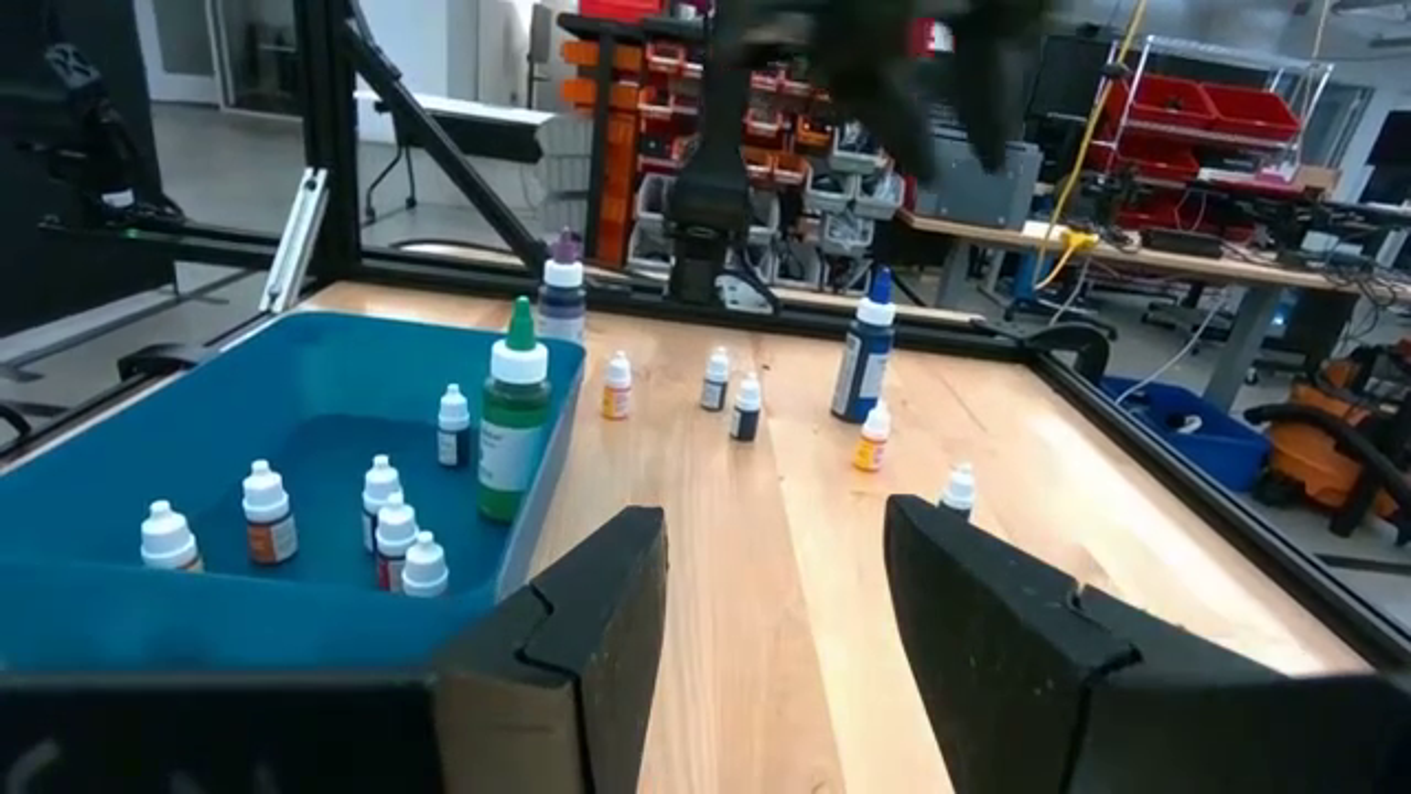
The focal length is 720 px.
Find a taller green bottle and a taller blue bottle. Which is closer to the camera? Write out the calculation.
Taller green bottle: pixel (516, 387), depth ≈ 34.5 cm
Taller blue bottle: pixel (869, 331), depth ≈ 52.9 cm
Comparison: 34.5 < 52.9
Answer: taller green bottle
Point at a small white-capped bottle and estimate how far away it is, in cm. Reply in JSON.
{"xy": [272, 532], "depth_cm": 31.4}
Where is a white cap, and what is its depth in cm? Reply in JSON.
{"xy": [168, 541], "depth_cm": 26.7}
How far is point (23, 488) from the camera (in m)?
0.258
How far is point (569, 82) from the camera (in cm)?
259.4
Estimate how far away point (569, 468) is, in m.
0.438
